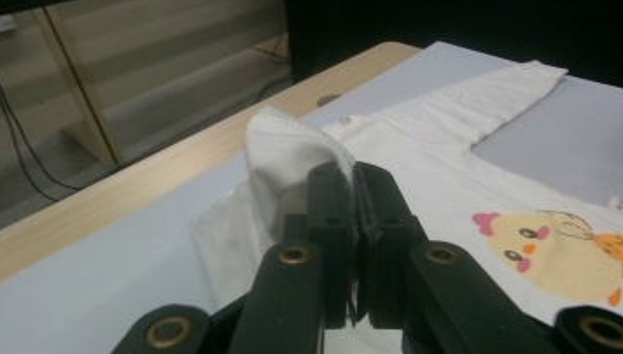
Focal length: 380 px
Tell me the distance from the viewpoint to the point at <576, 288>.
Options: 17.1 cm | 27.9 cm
27.9 cm
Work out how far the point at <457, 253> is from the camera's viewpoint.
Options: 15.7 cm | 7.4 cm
7.4 cm
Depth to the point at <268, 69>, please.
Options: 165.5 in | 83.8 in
83.8 in
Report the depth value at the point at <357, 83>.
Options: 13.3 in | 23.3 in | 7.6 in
23.3 in
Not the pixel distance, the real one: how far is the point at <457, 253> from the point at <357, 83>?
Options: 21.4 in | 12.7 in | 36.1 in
21.4 in
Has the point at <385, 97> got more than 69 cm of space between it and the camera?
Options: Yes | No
No
